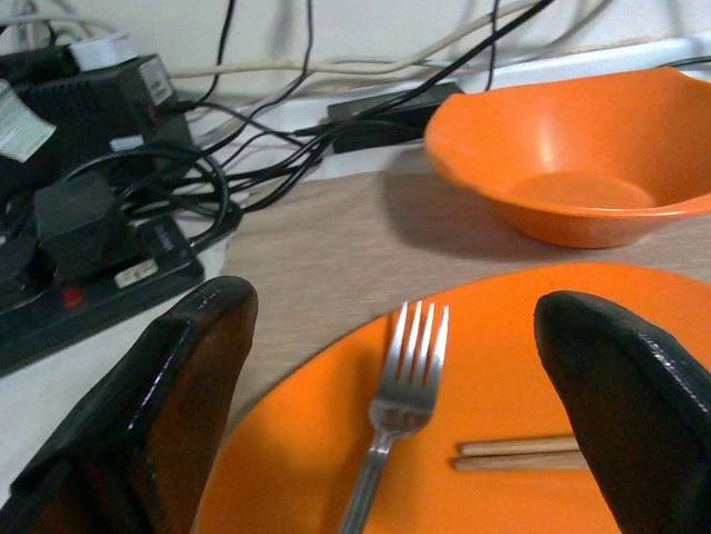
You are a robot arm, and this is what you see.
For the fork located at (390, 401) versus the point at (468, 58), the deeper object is the point at (468, 58).
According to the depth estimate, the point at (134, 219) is 0.350 meters from the camera.
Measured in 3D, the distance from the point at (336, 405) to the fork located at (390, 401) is 0.023 meters.
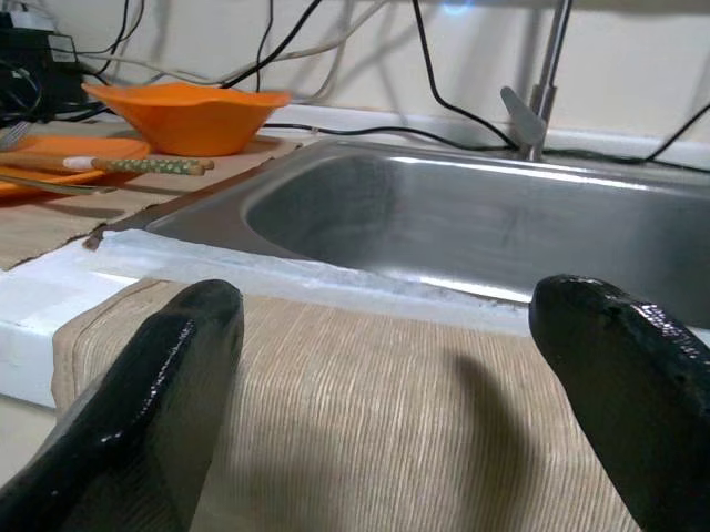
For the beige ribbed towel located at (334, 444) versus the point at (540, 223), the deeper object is the point at (540, 223).
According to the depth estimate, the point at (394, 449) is 0.112 meters from the camera.
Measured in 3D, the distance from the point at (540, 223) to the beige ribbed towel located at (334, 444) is 0.490 meters.
